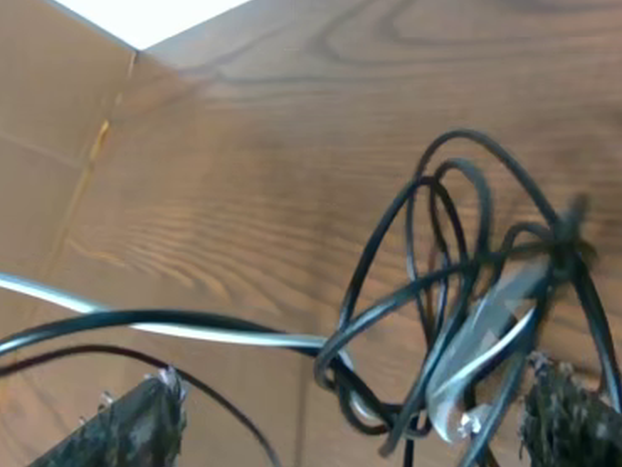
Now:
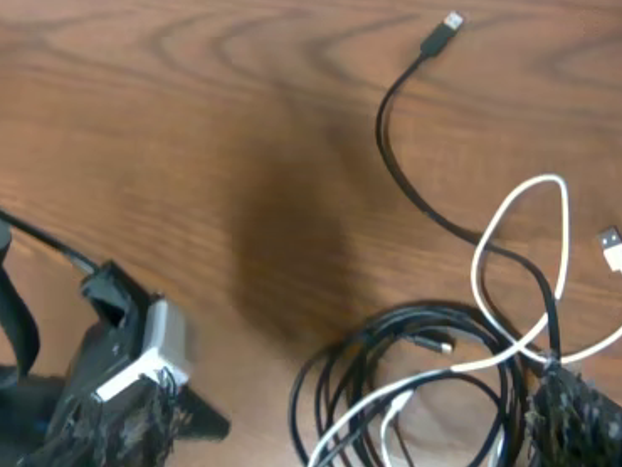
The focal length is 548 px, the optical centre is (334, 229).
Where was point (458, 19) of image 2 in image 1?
out of view
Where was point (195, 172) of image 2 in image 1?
[360, 168]
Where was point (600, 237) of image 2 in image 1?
out of view
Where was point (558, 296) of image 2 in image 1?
out of view
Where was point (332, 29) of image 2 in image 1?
out of view
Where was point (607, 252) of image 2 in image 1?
out of view
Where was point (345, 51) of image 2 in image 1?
out of view
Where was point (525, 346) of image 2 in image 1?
out of view
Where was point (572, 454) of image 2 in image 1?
on the gripper
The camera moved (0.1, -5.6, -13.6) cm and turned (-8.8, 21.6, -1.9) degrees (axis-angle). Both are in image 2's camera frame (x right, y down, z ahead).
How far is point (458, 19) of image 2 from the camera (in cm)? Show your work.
Match in image 1: out of view, so can't triangulate
Depth ≈ 44.2 cm
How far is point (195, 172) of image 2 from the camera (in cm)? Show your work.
Match in image 1: (360, 168)
Lens distortion: small
Without the rotation = (360, 168) rotated by (8.8, -21.6, 1.9) degrees = (147, 71)
Parallax in y = 71 − 172 = -101 px
Pixels from centre = 71 − 229 = -158 px
Depth = (focal length × move down − pixels from centre × move ahead) / parallax = (548 × (-5.6) − (-158) × (-13.6)) / (-101) = (-3068.8 − 2148.8) / (-101) = -5217.6 / (-101) = 51.7 cm
